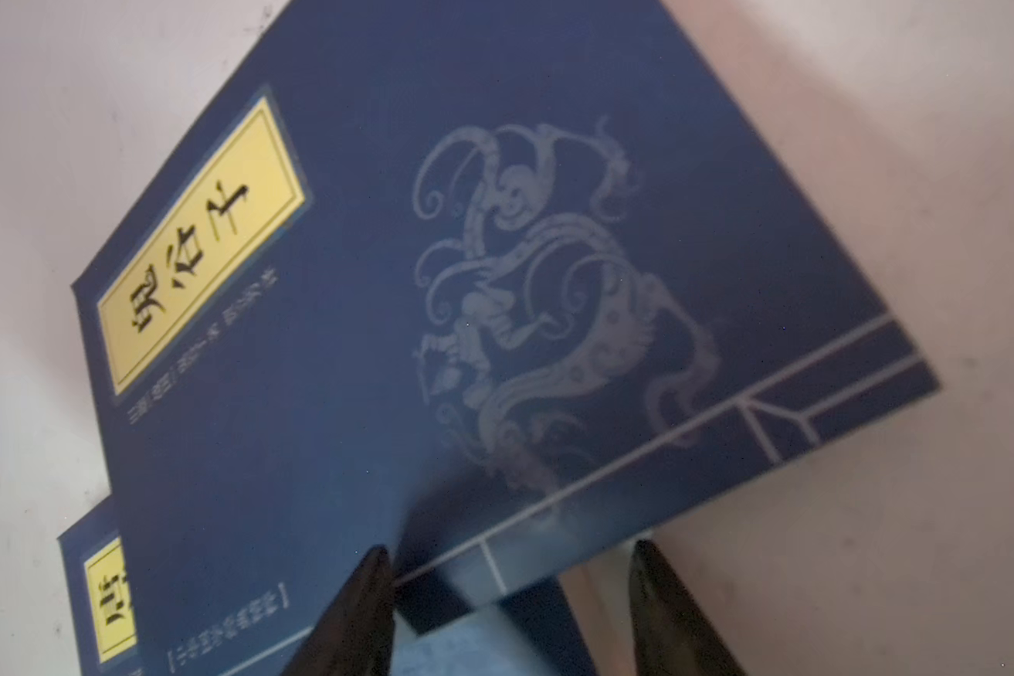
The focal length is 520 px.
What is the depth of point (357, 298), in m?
0.12
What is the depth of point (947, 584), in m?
0.08
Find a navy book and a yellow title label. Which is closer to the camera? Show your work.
Navy book: at (475, 302), depth ≈ 10.1 cm
Yellow title label: at (110, 601), depth ≈ 16.4 cm
Comparison: 10.1 < 16.4
Closer to the camera: navy book
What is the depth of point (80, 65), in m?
0.21
